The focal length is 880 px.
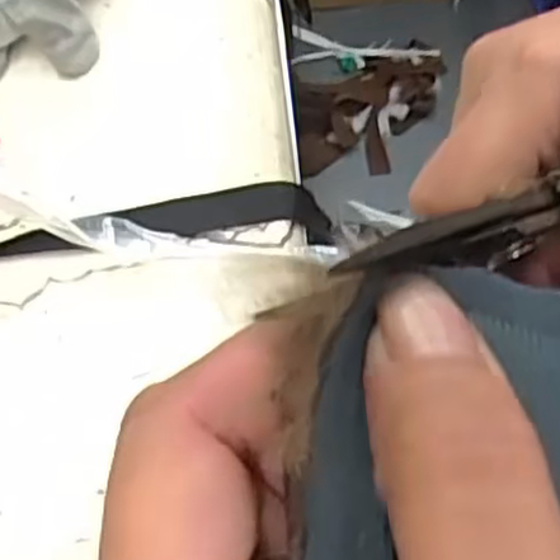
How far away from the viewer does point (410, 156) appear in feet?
4.392

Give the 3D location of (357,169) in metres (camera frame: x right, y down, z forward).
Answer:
(0.119, -0.170, 1.338)

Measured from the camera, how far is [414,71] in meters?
1.361

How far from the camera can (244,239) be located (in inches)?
14.87

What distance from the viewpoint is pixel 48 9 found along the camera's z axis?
0.424m

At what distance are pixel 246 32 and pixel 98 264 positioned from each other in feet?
0.462

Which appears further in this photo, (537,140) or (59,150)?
(59,150)

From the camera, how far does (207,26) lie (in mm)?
436

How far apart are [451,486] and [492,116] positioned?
118 mm

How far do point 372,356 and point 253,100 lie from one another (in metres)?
0.311

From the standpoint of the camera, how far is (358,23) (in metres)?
1.569

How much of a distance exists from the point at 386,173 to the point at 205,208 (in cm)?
98.3

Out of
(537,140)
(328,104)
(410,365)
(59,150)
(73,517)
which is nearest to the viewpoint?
(410,365)

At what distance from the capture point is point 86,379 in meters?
0.364

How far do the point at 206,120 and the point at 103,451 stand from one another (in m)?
0.158

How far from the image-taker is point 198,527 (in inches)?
4.52

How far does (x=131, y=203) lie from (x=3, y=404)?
0.322ft

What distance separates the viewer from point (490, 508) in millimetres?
103

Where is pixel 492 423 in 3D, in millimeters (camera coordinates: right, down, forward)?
(25, 17, 106)

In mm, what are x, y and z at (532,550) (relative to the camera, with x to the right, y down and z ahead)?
(29, 30, 102)

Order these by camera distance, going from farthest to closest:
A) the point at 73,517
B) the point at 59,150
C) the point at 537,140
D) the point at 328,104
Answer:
the point at 328,104, the point at 59,150, the point at 73,517, the point at 537,140

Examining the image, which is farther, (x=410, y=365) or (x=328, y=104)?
(x=328, y=104)
